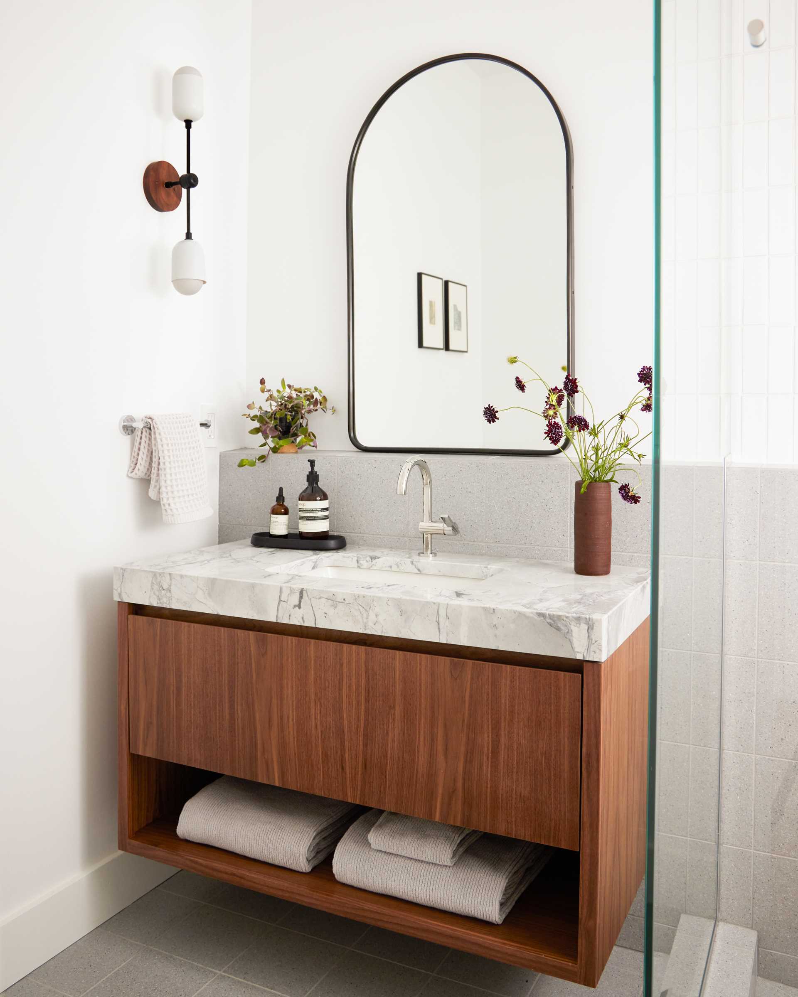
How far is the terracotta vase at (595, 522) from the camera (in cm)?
162.1
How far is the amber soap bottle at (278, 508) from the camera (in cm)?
202.7
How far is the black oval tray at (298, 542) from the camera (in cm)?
197.0
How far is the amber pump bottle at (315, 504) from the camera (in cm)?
199.4
